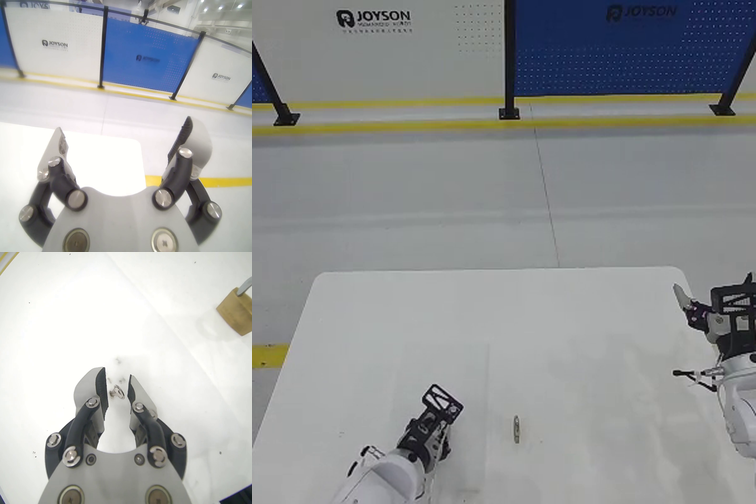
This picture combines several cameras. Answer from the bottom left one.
Question: Could you estimate how far the key at pixel (116, 392) is from the camera, in inches?
Answer: Approximately 5.9 in

Question: For the spot at (32, 293) and the spot at (138, 379), which is farther from the camera?
Answer: The spot at (32, 293)

Question: Estimate the distance from the camera to the spot at (44, 356). Give it in inches.
Answer: Approximately 7.2 in

Question: Which has the larger distance to the camera, the spot at (29, 370) or the spot at (184, 260)?
Answer: The spot at (29, 370)

Question: camera to the spot at (10, 434) distance pls
Give it in inches.
Answer: Approximately 7.4 in

